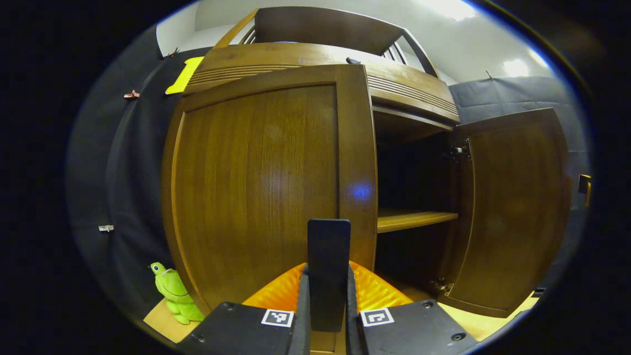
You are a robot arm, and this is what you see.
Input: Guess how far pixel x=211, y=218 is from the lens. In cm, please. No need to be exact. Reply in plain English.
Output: Seen from the camera, pixel x=211, y=218 lies at a depth of 18 centimeters.
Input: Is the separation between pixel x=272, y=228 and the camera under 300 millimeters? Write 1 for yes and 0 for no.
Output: 1
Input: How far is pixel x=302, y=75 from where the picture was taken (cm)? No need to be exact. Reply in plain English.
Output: Relative to the camera, pixel x=302, y=75 sits at a depth of 17 centimeters.
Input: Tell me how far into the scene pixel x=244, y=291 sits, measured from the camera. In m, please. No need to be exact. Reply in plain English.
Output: Relative to the camera, pixel x=244, y=291 sits at a depth of 0.16 meters.
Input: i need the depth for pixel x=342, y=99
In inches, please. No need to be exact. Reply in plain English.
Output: From where the picture was taken, pixel x=342, y=99 is about 7 inches away.
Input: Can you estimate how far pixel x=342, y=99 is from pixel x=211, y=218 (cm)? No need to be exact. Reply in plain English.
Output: Going straight from pixel x=211, y=218 to pixel x=342, y=99 covers 21 centimeters.
